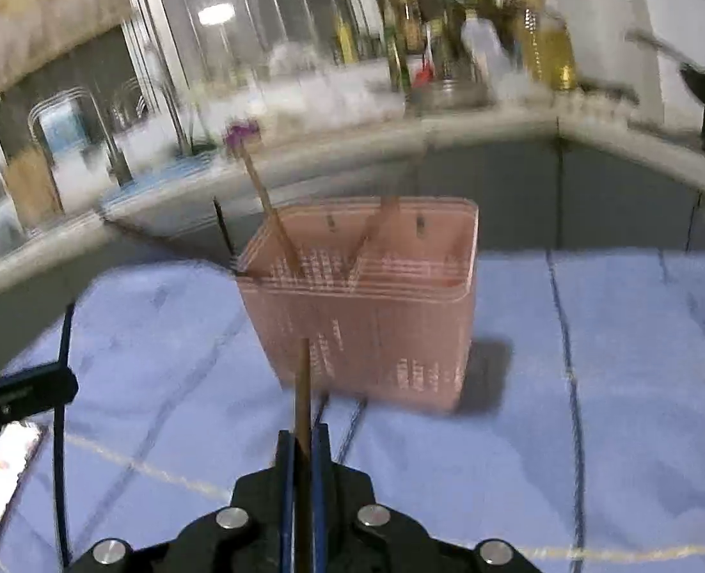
**From where this photo was taken, how far away is the spot at (611,318)?**
about 31.9 centimetres

**Between the spot at (519,165) and the spot at (251,295), what's the distance?**
about 72.2 centimetres

**Need to know if the spot at (251,295) is further from the camera than the spot at (2,254).**
no

**Find the depth of the spot at (575,82).**
about 86.8 centimetres

**Nearer to camera: the spot at (45,456), or the spot at (519,165)?**
the spot at (45,456)

**does the camera sit more than 40 centimetres from the spot at (143,192)**
yes

